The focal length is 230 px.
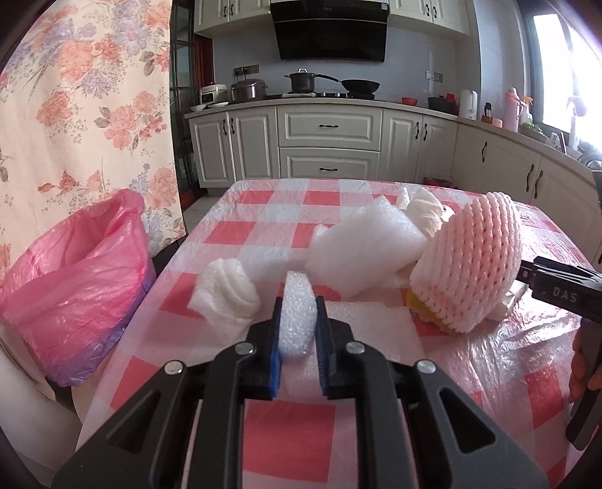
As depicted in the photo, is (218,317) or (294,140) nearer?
(218,317)

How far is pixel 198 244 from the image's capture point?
11.03 inches

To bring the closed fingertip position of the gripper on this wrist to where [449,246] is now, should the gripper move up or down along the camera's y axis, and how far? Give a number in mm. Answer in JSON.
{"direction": "up", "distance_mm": 35}

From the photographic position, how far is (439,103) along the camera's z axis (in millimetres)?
1294

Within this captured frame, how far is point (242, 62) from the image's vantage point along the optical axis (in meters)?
1.649

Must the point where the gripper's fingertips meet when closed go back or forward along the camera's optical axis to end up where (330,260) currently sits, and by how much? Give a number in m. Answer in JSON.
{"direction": "forward", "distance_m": 0.047}

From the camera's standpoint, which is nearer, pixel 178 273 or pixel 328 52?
pixel 178 273

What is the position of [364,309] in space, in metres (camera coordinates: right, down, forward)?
(0.055, 0.053, 0.188)

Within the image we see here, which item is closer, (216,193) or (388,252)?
(388,252)

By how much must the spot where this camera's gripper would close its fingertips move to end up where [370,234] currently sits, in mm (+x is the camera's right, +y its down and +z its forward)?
(50, -44, 28)

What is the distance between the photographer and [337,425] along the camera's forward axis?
11.3 cm

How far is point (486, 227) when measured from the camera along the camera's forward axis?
113mm

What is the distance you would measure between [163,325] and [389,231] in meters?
0.207

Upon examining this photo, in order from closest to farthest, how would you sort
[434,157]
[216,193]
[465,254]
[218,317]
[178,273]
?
[465,254] → [218,317] → [178,273] → [434,157] → [216,193]

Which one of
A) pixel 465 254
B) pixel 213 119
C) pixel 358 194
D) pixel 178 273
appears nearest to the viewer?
pixel 465 254

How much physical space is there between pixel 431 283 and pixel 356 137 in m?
1.570

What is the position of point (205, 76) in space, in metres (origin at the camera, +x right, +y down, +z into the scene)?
(-0.944, -1.707, 1.709)

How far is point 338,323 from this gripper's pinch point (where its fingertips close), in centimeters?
3.9

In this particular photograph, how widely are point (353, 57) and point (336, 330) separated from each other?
7.008 ft

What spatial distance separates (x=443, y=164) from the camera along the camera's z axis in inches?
55.53

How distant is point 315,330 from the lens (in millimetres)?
101

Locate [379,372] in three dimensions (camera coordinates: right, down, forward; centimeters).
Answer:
(2.5, 4.0, 6.3)

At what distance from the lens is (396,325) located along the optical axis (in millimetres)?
170

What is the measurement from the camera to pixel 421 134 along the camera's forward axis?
1339mm

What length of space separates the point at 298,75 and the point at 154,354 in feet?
6.279

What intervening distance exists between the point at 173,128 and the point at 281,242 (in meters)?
2.042

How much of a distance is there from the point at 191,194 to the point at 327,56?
67.23 inches
